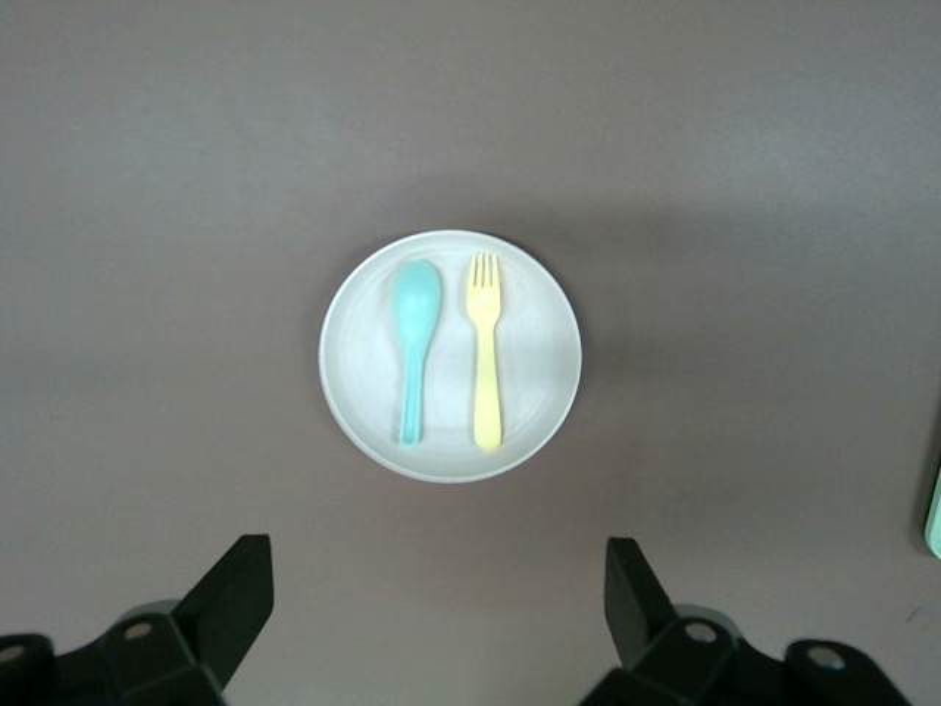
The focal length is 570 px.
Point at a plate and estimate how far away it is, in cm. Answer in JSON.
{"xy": [532, 346], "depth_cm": 45.4}
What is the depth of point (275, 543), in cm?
49.6
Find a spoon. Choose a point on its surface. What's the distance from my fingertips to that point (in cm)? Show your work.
Where the fingertips would meet: pixel (439, 574), depth ≈ 16.4 cm
Spoon: pixel (413, 340), depth ≈ 43.4 cm
Ahead = object depth - fingertip depth = 43.4 - 16.4 = 27.0 cm
Right of the fingertips ≈ -3.6 cm
Down from the fingertips ≈ -7.7 cm
Distance = √(ahead² + right² + down²) = √(27.0² + (-3.6)² + (-7.7)²) = 28.3 cm
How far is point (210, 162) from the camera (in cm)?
41.0
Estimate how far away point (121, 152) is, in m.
0.406
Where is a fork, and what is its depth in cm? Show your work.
Pixel: (482, 349)
Edges: (484, 253), (484, 449)
Span in pixels = 449 - 253 = 196 px
True span ≈ 15.8 cm
Distance from the camera = focal length × true span / span in pixels = 570 × 15.8 / 196 = 45.9 cm
